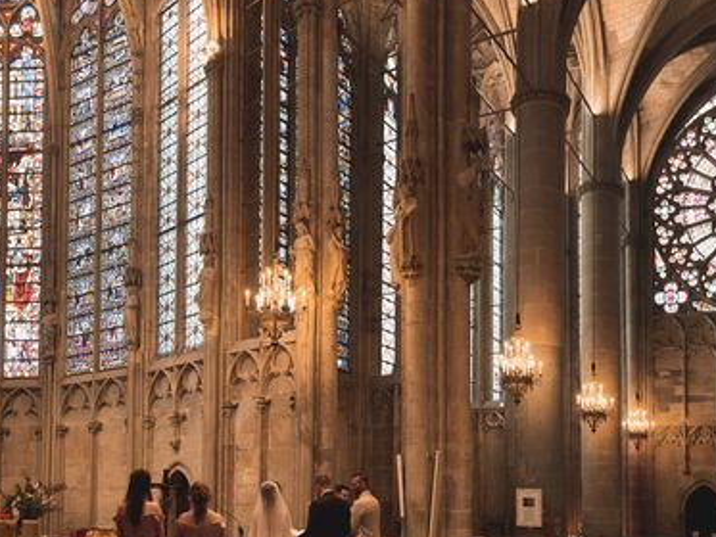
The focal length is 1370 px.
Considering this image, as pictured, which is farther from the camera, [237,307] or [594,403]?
[594,403]

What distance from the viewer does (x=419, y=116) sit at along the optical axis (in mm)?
19014

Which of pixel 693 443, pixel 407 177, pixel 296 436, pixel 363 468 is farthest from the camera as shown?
pixel 693 443

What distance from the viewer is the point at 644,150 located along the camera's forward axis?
3914 centimetres

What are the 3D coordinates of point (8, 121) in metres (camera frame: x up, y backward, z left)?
(3.43, -31.97, 8.15)

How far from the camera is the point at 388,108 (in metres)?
30.6

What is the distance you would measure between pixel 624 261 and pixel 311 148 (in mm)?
18578

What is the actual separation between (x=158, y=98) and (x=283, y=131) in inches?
189

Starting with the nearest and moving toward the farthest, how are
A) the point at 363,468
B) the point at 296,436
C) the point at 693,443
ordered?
the point at 296,436 → the point at 363,468 → the point at 693,443

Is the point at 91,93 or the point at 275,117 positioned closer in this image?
the point at 275,117

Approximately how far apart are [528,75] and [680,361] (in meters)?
15.1

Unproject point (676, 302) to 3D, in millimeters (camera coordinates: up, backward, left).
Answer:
(-952, -38561, -9021)

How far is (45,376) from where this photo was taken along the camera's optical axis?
29.9 meters

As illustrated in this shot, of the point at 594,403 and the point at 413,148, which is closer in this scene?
the point at 413,148

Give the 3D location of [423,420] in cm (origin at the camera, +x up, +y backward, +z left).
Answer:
(-207, -1867, -89)

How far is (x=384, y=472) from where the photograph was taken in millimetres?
27192

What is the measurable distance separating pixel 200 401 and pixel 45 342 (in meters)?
5.73

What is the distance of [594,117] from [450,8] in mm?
13070

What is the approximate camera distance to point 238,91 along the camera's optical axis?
2545 cm

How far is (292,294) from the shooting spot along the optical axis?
2181 cm

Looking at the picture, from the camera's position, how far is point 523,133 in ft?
83.2

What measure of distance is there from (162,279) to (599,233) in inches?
412

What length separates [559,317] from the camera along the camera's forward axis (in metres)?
24.2
